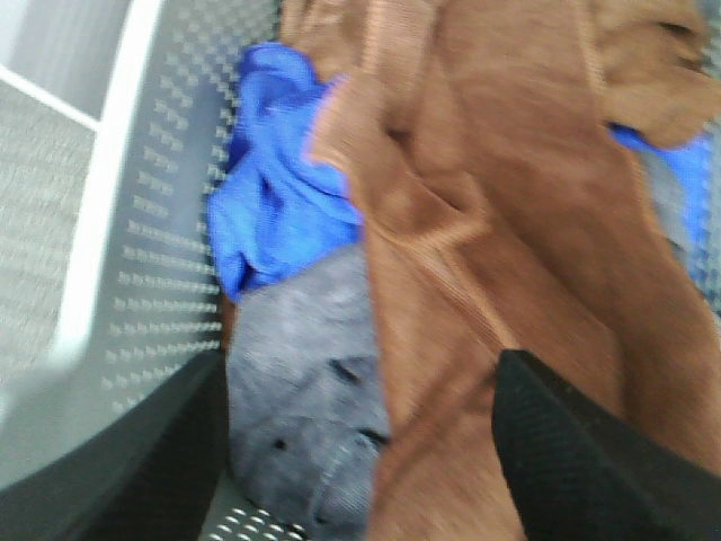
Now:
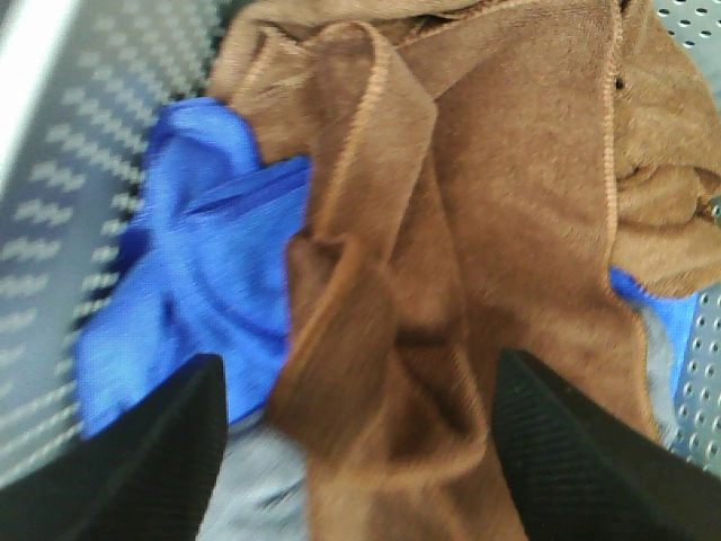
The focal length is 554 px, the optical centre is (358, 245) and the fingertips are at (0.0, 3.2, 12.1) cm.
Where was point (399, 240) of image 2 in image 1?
[417, 111]
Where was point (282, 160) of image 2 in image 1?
[332, 79]
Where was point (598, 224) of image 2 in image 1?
[586, 83]
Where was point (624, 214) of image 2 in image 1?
[608, 72]
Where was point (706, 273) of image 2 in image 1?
[694, 114]
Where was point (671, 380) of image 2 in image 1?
[688, 216]
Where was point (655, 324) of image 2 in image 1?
[659, 165]
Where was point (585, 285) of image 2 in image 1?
[582, 133]
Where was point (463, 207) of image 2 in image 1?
[471, 88]
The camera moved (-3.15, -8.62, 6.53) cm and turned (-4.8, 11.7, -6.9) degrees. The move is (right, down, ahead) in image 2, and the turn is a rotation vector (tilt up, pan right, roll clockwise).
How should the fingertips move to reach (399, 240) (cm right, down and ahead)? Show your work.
Same point in image 1: (417, 111)
Lens distortion: small
Without the rotation = (417, 111) rotated by (4.8, -11.7, 6.9) degrees = (323, 63)
Disparity in y = 63 - 240 = -177 px
Pixels from centre = 63 - 245 = -182 px
Depth = (focal length · move down - pixels from centre · move ahead) / disparity = (554 · (-8.62) - (-182) · 6.53) / (-177) = (-4775.48 - (-1188.46)) / (-177) = -3587.02 / (-177) = 20.3 cm
Right of the camera = (x - centre x) · depth / focal length = (399 - 358) · 20.3 / 554 = 1.5 cm
Down from the camera = (y - centre y) · depth / focal length = (240 - 245) · 20.3 / 554 = -0.2 cm
From the fingertips = (right, down, depth) - fingertips = (1.5, -0.2, 20.3) - (0.0, 3.2, 12.1) = (1.5, -3.4, 8.2) cm
Between the fingers? no
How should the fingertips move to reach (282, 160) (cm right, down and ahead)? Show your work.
Same point in image 1: (332, 79)
Lens distortion: small
Without the rotation = (332, 79) rotated by (4.8, -11.7, 6.9) degrees = (238, 12)
Disparity in y = 12 - 160 = -148 px
Pixels from centre = 12 - 245 = -233 px
Depth = (focal length · move down - pixels from centre · move ahead) / disparity = (554 · (-8.62) - (-233) · 6.53) / (-148) = (-4775.48 - (-1521.49)) / (-148) = -3253.99 / (-148) = 22.0 cm
Right of the camera = (x - centre x) · depth / focal length = (282 - 358) · 22.0 / 554 = -3.0 cm
Down from the camera = (y - centre y) · depth / focal length = (160 - 245) · 22.0 / 554 = -3.4 cm
From the fingertips = (right, down, depth) - fingertips = (-3.0, -3.4, 22.0) - (0.0, 3.2, 12.1) = (-3.0, -6.6, 9.9) cm
Between the fingers? no
